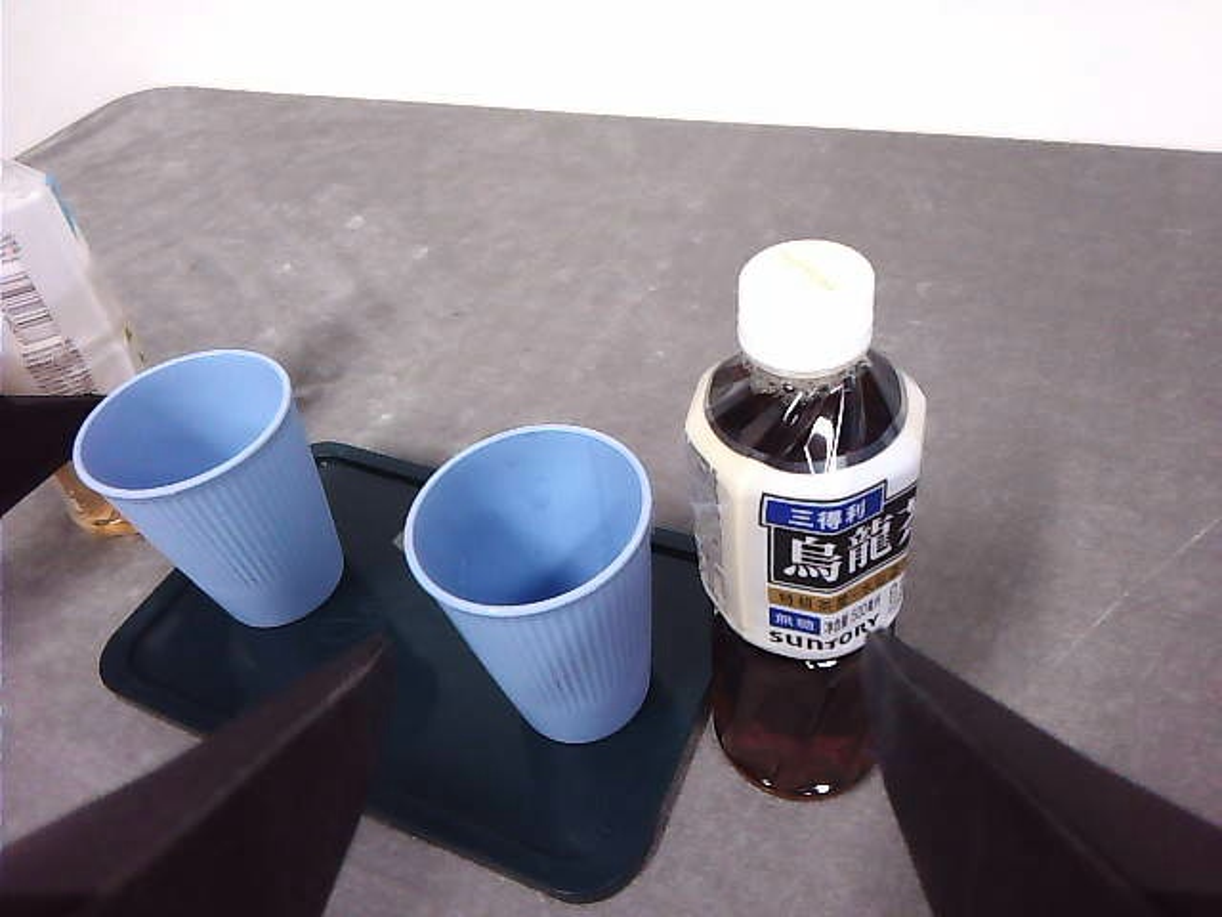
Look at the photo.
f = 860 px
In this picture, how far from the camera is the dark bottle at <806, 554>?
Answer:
21.5 centimetres
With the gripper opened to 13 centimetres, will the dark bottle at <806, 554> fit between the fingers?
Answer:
yes
